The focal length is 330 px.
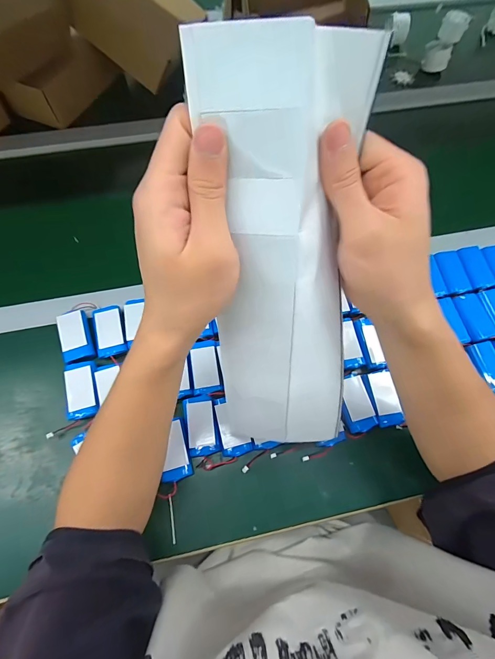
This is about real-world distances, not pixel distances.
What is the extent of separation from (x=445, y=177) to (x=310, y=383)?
1.438m

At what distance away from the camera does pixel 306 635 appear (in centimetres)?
25.1

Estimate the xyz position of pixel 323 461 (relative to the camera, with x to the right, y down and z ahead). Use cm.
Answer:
(9.1, 15.8, 39.4)

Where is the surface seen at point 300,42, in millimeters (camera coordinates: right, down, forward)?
(24, -132, 152)

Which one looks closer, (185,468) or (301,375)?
(301,375)

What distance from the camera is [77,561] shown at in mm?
253

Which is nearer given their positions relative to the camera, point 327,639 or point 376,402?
point 327,639

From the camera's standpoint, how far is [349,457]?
15.54 inches

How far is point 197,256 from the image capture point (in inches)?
6.98

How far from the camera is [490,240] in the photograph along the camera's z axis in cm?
54.2

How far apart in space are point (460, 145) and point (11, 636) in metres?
1.711

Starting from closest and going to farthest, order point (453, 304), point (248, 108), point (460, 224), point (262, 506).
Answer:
point (248, 108)
point (262, 506)
point (453, 304)
point (460, 224)

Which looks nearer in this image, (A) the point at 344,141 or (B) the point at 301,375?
(A) the point at 344,141

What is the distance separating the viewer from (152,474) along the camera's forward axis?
28.8 centimetres

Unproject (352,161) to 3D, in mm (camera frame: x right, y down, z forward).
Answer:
(59, -95, 186)

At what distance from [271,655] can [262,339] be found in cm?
22.5

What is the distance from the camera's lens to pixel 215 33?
14.8 centimetres

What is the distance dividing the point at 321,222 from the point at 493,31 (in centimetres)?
96.2

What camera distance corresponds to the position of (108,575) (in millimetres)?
255

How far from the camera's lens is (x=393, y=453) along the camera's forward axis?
0.390 meters

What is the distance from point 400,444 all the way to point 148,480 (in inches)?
11.25

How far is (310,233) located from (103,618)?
29.9 cm

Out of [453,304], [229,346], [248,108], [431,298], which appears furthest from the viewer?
[453,304]
